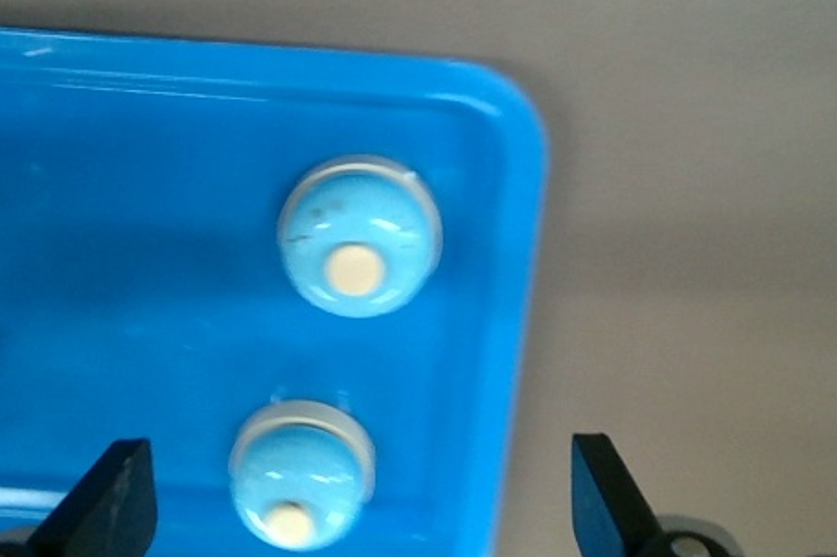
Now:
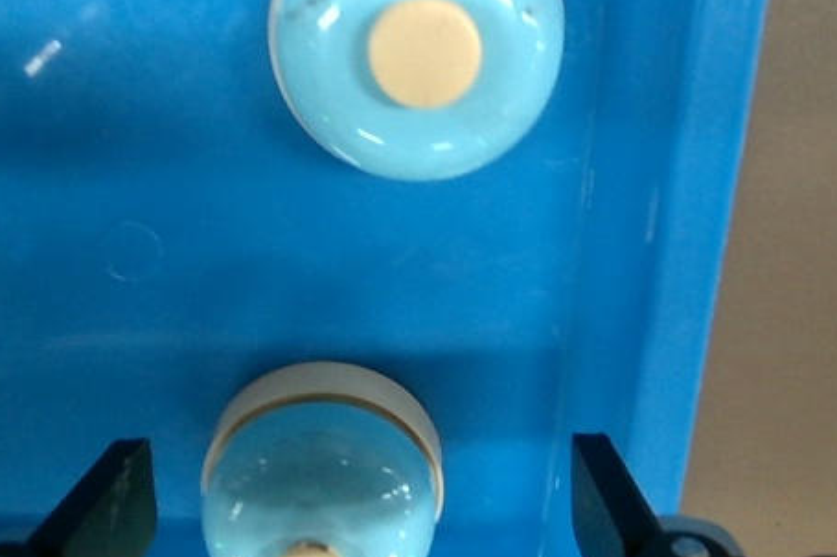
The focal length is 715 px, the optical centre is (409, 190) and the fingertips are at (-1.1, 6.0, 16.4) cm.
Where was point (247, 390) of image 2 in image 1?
[257, 413]
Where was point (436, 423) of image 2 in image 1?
[369, 437]
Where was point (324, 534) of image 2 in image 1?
[298, 498]
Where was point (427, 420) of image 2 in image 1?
[364, 434]
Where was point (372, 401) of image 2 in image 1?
[327, 425]
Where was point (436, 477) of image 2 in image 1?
[365, 469]
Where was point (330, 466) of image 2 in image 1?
[302, 461]
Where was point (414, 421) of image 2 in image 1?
[354, 436]
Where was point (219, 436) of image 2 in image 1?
[240, 439]
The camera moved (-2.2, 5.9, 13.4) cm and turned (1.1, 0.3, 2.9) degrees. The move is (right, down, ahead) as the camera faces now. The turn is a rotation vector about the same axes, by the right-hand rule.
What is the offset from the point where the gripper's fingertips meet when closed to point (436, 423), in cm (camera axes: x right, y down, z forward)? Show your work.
Same point in image 1: (369, 437)
Lens distortion: small
Without the rotation = (369, 437) rotated by (-1.1, -0.3, -2.9) degrees = (378, 454)
Parallax in x = 378 - 436 = -58 px
Pixels from centre = 378 - 409 = -31 px
Depth = (focal length * move right - pixels from centre * move ahead) / parallax = (715 * (-2.2) - (-31) * 13.4) / (-58) = (-1573 - (-415.4)) / (-58) = -1157.6 / (-58) = 20.0 cm
Right of the camera = (x - centre x) * depth / focal length = (436 - 409) * 20.0 / 715 = 0.8 cm
Down from the camera = (y - centre y) * depth / focal length = (423 - 190) * 20.0 / 715 = 6.5 cm
From the fingertips = (right, down, depth) - fingertips = (0.8, 6.5, 20.0) - (-1.1, 6.0, 16.4) = (1.9, 0.5, 3.6) cm
Is that point where the fingertips would close? no
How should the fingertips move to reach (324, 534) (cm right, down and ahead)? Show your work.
Same point in image 1: (298, 498)
Lens distortion: small, but the shift is too small to rely on once the turn is undone
Depth by eye ≈ 16.2 cm
Right of the camera = (x - centre x) * depth / focal length = (324 - 409) * 16.2 / 715 = -1.9 cm
Down from the camera = (y - centre y) * depth / focal length = (534 - 190) * 16.2 / 715 = 7.8 cm
From the fingertips = (right, down, depth) - fingertips = (-1.9, 7.8, 16.2) - (-1.1, 6.0, 16.4) = (-0.8, 1.8, -0.2) cm
Is that point where the fingertips would close? no
